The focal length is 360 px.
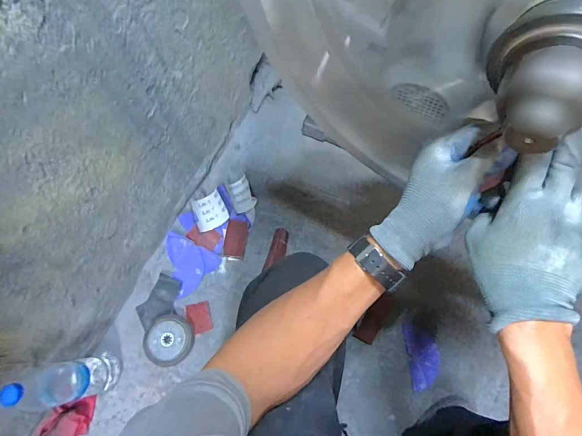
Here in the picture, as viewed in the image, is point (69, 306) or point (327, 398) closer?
point (327, 398)

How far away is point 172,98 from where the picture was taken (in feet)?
2.35

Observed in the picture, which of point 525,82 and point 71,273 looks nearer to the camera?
point 525,82

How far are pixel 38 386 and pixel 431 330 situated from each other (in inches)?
31.46

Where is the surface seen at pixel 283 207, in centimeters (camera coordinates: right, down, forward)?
(-1.7, -2.8, 93.8)

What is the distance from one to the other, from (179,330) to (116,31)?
1.992 ft

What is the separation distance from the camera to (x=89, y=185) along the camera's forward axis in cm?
62.7

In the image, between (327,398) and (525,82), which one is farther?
(327,398)

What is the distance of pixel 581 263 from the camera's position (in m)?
0.27

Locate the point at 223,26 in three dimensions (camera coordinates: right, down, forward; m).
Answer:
(-0.139, -0.400, 0.755)

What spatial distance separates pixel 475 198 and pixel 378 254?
0.325 ft

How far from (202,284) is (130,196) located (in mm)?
269

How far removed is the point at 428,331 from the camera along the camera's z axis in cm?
82.4

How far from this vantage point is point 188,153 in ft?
2.78

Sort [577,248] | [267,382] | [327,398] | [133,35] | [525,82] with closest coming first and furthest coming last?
[525,82] → [577,248] → [267,382] → [327,398] → [133,35]

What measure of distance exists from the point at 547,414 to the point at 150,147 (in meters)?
0.72

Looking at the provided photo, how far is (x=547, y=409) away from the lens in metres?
0.28

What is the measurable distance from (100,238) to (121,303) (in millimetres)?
214

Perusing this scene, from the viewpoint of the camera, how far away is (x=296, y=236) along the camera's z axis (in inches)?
36.21

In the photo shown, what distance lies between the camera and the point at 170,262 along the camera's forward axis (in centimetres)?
88.3

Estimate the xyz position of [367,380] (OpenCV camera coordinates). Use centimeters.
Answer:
(17.5, 36.7, 79.7)

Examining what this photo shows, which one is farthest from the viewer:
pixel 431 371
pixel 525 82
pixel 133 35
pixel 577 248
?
pixel 431 371

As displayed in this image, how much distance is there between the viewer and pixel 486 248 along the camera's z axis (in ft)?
1.01
